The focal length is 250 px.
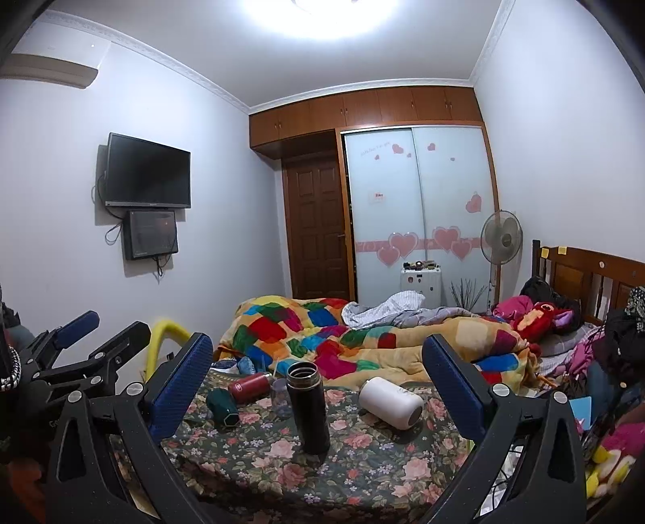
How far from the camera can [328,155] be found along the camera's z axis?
2973 mm

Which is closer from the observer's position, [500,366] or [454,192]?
[500,366]

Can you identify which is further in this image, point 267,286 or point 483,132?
point 267,286

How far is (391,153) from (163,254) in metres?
2.16

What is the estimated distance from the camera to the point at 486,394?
0.07 meters

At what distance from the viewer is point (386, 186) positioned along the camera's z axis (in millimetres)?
2268

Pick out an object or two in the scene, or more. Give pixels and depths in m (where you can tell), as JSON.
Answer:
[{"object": "clear glass", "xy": [281, 398]}, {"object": "dark green cup", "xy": [222, 406], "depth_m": 0.495}, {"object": "white cup", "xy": [390, 401], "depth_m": 0.445}, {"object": "red flask", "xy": [249, 387], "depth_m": 0.596}]

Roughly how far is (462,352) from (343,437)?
0.55 m

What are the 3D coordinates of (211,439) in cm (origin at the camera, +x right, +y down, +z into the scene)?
(-24.1, 40.3, 43.9)

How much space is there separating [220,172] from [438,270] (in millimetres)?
2132

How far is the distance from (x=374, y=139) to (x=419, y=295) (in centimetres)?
169.1

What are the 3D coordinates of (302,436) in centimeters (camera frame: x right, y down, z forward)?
(-2.3, 32.9, 40.1)

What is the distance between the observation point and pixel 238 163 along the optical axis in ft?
7.84

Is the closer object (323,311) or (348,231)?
(323,311)

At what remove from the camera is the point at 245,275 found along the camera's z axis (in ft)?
8.16

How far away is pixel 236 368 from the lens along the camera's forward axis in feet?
3.10

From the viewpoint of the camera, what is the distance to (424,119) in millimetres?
2000

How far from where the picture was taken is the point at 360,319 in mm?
1282
